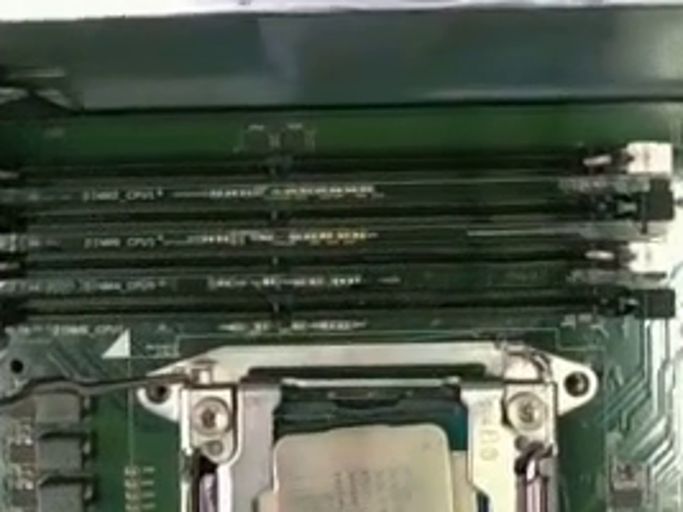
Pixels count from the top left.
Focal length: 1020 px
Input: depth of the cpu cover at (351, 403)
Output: 0.227 m.
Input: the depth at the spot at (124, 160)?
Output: 0.226 m.
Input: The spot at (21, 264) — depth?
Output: 0.223 m.
